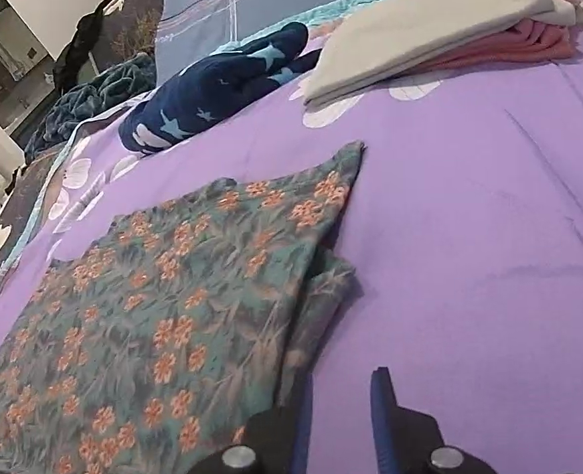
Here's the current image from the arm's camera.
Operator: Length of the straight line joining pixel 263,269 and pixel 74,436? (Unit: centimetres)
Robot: The distance is about 18.4 centimetres.
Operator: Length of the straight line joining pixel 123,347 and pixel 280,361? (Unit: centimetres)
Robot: The distance is about 15.7 centimetres.
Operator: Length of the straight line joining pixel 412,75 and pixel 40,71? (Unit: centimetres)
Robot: The distance is about 446.6 centimetres.
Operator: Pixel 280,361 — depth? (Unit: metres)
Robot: That's 0.171 metres.
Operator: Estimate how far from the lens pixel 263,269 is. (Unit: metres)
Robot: Estimated at 0.228 metres.
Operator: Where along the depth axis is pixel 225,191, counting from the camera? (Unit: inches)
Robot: Its depth is about 12.8 inches.
